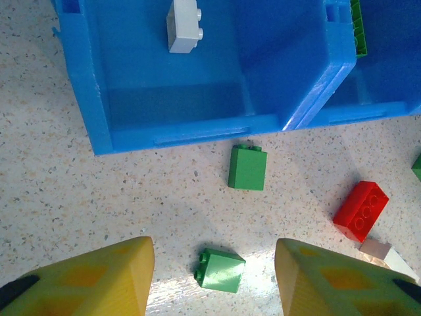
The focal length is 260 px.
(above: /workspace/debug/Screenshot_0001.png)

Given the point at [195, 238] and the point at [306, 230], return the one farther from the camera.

the point at [306, 230]

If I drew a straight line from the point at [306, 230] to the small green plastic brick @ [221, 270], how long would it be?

about 11.1 cm

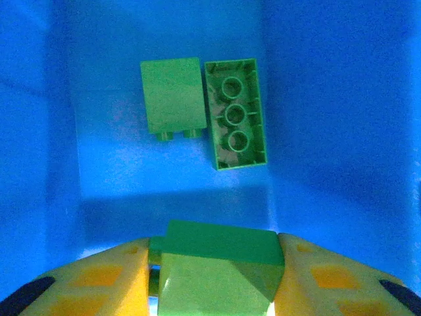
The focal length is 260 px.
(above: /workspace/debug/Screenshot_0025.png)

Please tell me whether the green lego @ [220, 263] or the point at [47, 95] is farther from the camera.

the point at [47, 95]

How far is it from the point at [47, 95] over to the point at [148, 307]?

about 11.4 cm

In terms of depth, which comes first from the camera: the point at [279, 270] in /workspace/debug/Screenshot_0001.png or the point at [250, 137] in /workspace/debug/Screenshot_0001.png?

the point at [279, 270] in /workspace/debug/Screenshot_0001.png

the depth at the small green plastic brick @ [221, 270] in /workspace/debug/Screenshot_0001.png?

about 23.5 cm

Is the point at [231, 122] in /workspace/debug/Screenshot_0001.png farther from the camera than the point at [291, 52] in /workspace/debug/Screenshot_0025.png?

yes

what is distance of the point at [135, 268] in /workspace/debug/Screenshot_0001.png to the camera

about 7.4 cm

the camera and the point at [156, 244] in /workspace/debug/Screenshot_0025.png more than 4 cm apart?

yes

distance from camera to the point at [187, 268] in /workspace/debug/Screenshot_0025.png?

about 7.5 cm

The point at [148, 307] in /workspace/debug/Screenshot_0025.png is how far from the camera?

about 7.4 cm

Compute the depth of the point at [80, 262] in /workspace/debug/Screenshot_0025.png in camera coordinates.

about 7.0 cm

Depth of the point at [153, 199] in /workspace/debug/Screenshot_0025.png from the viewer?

about 16.9 cm

